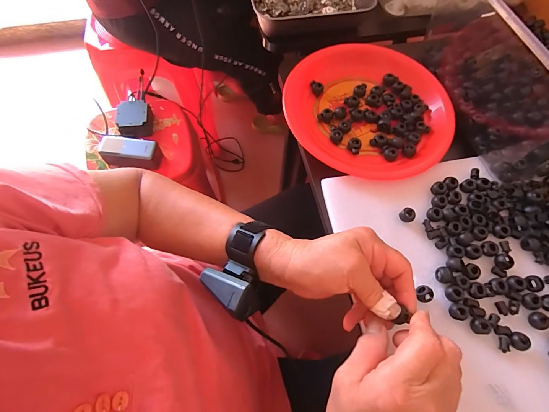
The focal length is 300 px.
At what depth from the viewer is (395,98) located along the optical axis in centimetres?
43.4

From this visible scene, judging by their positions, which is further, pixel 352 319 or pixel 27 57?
pixel 27 57

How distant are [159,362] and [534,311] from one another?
14.69 inches

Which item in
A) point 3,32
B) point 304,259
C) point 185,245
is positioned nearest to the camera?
point 304,259

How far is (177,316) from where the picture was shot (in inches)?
10.81

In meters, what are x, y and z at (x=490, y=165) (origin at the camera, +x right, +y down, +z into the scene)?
(0.279, -0.052, 0.389)

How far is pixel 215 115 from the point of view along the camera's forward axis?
4.195 feet

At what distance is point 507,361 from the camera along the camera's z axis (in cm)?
29.9

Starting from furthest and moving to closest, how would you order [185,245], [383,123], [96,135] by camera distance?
[96,135], [383,123], [185,245]

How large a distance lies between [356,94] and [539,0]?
38.1 centimetres

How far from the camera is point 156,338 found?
248mm

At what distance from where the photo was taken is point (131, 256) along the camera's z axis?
0.28 metres

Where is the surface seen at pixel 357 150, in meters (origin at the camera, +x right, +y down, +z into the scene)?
(0.110, -0.073, 0.400)

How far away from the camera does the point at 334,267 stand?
26.3 centimetres

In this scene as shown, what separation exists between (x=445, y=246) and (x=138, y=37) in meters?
0.85

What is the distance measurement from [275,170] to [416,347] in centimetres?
105.8

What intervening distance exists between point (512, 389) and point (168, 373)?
0.32 metres

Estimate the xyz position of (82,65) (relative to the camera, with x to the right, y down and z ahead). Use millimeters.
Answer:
(-938, -684, 1472)

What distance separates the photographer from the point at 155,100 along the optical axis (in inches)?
32.87

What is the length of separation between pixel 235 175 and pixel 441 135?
927 mm

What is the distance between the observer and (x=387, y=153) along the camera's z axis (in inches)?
15.72

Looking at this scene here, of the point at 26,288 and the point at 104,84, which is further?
the point at 104,84

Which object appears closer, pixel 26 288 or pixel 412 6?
pixel 26 288
